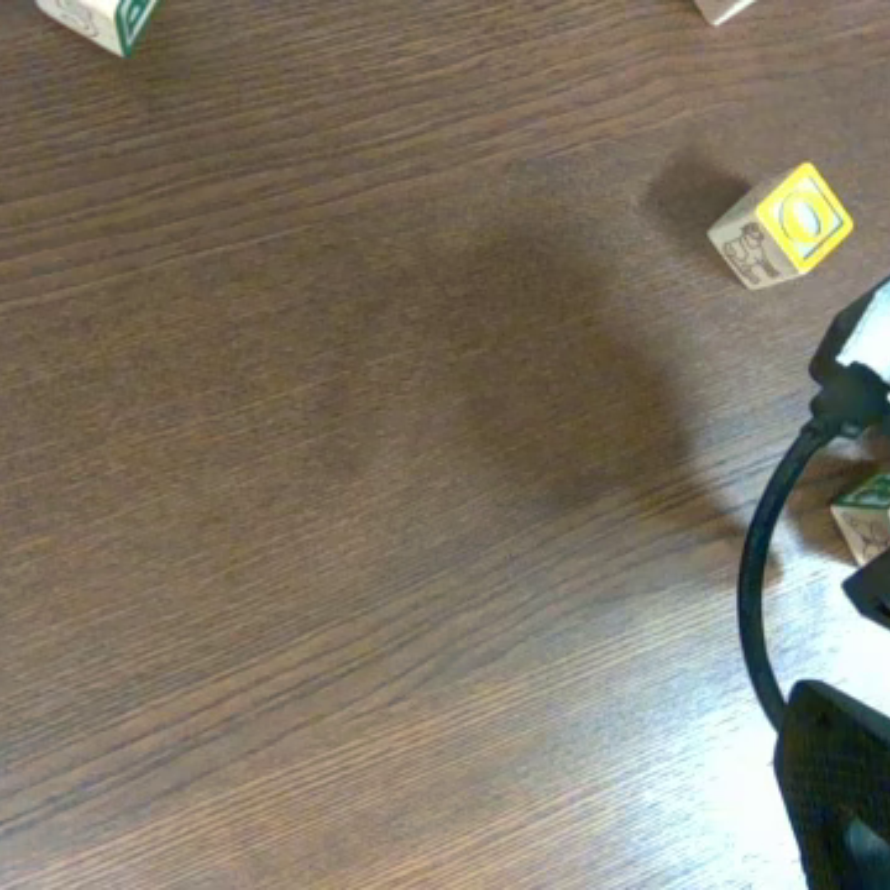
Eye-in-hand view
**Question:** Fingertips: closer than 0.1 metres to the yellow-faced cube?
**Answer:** No

